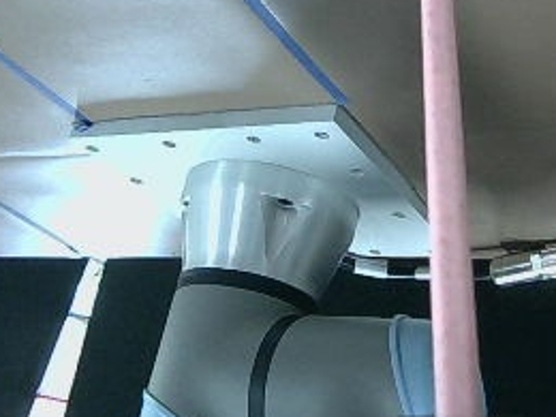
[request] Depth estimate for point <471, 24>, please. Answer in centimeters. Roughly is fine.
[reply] 57 cm
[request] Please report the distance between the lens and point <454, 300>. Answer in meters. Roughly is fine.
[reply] 0.16 m
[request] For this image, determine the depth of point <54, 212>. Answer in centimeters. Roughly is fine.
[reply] 105 cm
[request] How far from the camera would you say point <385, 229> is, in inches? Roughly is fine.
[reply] 34 in
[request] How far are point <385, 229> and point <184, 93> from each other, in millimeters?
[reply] 234 mm
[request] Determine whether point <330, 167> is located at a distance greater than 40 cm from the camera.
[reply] yes
